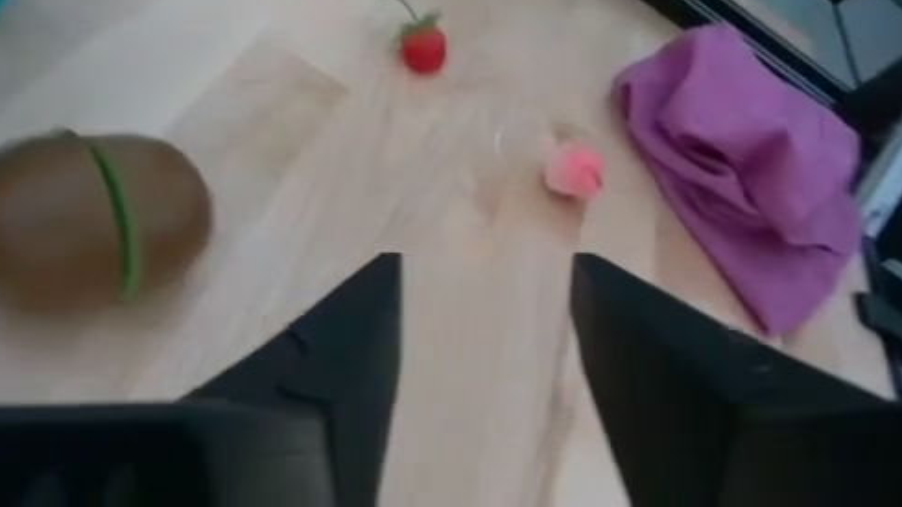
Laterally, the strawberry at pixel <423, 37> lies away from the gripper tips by 0.019 metres to the left.
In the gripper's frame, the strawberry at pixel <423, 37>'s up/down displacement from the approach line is 0.019 metres up.
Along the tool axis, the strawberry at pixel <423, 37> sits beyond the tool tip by 0.222 metres.
